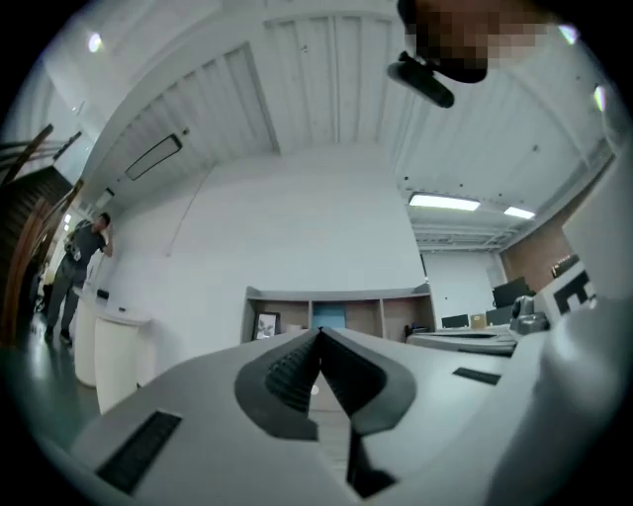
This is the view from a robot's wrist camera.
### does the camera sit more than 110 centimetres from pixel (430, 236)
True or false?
true

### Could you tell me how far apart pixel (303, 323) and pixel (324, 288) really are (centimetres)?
21.3 centimetres

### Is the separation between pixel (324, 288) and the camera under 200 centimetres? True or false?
true

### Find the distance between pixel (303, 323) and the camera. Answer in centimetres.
69.8 centimetres

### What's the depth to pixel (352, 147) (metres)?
1.328 metres

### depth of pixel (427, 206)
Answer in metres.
1.572 metres

